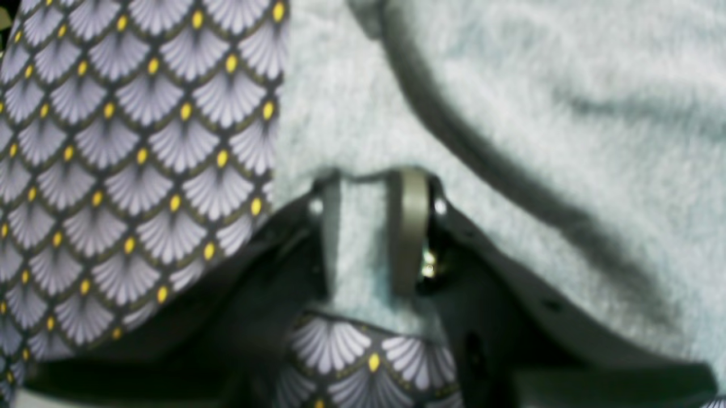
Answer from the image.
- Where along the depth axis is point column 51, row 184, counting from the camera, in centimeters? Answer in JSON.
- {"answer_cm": 13.9}
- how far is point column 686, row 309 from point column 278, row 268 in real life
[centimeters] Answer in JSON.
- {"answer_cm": 12.7}
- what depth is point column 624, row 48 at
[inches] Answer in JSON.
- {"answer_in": 4.2}
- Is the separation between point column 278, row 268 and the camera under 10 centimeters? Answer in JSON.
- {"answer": true}
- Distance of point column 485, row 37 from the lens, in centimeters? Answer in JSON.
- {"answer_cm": 11.4}
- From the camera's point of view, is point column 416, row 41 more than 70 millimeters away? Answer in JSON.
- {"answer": true}
